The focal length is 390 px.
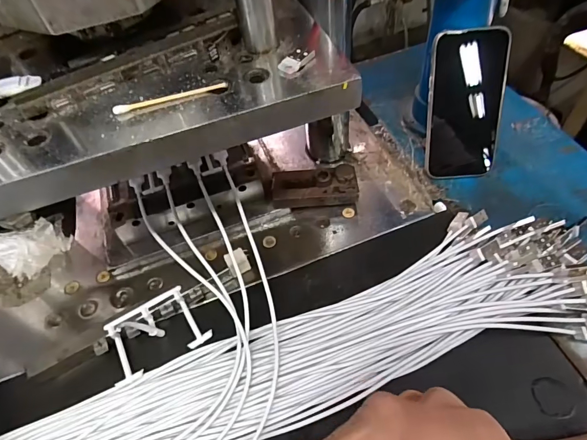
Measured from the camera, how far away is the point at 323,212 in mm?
417

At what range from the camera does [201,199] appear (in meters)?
0.391

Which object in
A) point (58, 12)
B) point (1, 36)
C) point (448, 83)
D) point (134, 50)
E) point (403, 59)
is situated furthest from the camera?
point (448, 83)

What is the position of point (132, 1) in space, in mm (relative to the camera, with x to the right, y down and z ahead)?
(-94, -128, 234)

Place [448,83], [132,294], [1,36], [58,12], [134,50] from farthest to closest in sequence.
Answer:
[448,83] → [132,294] → [1,36] → [134,50] → [58,12]

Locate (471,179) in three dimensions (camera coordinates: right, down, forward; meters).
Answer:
(0.198, -0.045, 0.424)

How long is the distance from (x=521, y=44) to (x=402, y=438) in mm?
1802

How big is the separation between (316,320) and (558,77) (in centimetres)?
143.1

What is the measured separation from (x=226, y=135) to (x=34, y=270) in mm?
136

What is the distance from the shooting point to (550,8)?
1.502 m

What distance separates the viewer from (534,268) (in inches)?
12.88

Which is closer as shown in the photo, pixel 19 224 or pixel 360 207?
pixel 19 224

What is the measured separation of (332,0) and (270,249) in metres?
0.233

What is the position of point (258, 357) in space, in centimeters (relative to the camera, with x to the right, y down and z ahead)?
(-2.8, 11.1, 31.9)

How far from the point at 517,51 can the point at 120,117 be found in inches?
69.56

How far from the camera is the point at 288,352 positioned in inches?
12.47

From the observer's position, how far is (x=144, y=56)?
262 millimetres

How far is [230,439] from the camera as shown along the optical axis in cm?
28.8

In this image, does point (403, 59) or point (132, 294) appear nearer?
point (132, 294)

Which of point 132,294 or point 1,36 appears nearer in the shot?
point 1,36

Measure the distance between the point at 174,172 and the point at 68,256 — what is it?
0.454ft

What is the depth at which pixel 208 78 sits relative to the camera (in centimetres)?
25.7

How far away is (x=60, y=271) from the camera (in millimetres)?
407
